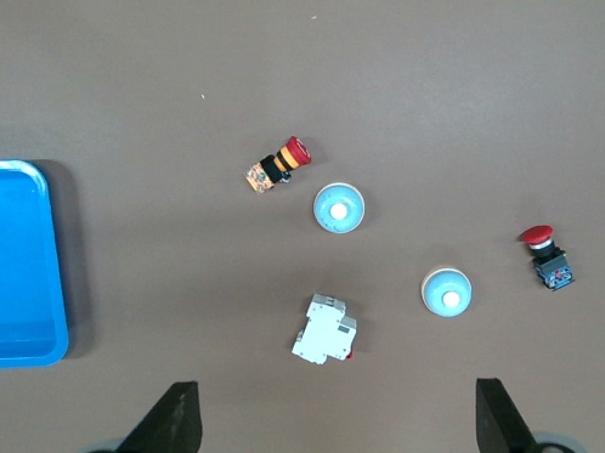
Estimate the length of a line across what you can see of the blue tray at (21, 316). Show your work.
Actual size ≈ 26.1 cm
Opposite edges: (22, 162), (22, 366)
Size in the image = 366 - 162 = 204 px
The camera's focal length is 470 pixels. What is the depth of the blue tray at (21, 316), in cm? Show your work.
Depth = focal length · actual size / size in the image = 470 · 26.1 / 204 = 60.1 cm
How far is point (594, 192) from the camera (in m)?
0.598
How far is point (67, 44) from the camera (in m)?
0.569
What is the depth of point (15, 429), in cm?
64.2
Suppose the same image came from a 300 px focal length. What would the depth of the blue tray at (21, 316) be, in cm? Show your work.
Depth = focal length · actual size / size in the image = 300 · 26.1 / 204 = 38.4 cm
